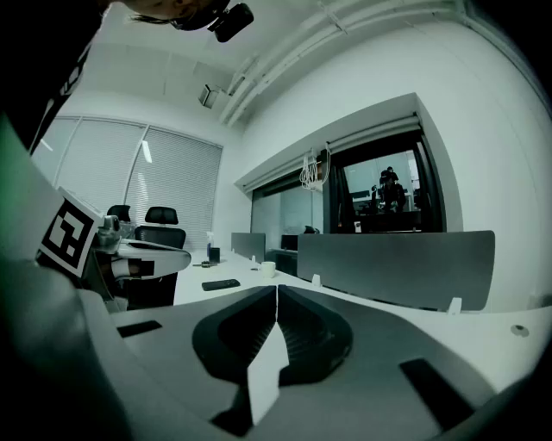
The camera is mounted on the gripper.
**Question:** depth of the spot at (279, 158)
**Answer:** 1.23 meters

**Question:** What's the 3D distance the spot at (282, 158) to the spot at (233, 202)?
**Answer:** 1.05 meters

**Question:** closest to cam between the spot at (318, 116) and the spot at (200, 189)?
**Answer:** The spot at (318, 116)

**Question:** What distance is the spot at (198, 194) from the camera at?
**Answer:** 1.60 meters

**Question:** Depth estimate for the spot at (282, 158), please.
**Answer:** 1.21 meters

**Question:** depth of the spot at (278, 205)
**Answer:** 1.81 meters

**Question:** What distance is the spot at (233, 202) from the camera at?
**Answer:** 1.90 meters

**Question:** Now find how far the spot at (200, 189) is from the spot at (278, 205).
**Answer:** 1.10 meters

